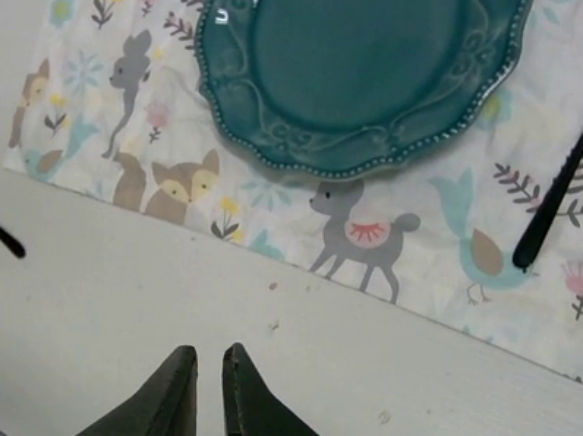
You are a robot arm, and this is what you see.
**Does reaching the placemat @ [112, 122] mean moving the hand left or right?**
The answer is left.

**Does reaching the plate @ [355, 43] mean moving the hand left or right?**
The answer is right.

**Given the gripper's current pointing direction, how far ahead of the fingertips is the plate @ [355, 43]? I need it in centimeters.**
Approx. 26.4cm.

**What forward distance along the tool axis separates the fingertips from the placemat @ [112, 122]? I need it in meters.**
0.303m.

